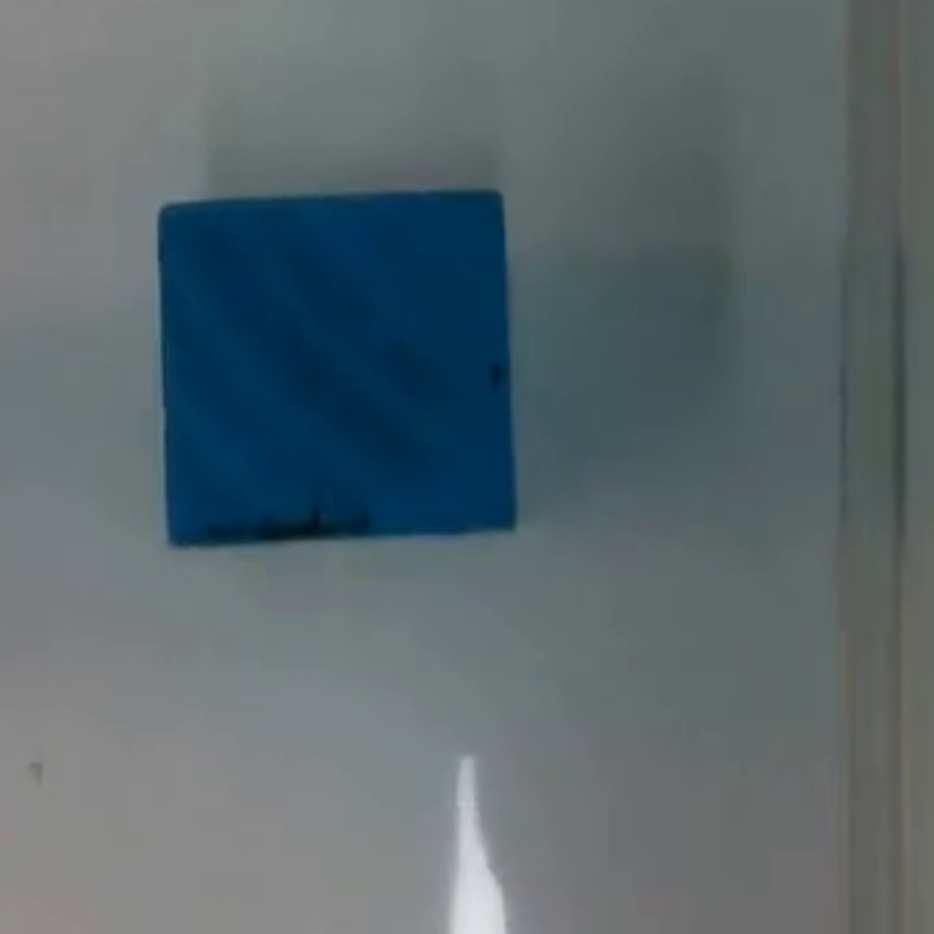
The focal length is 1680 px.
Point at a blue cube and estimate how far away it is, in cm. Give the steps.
Position in the image: (333, 322)
Edges: (164, 374), (508, 361)
Size in the image = sqrt((508 - 164)**2 + (374 - 361)**2) = 344 px
Actual size ~ 4.7 cm
Distance = focal length * actual size / size in the image = 1680 * 4.7 / 344 = 23.0 cm
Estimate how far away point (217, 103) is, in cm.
29.1
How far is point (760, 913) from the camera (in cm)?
28.2
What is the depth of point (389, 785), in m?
0.28
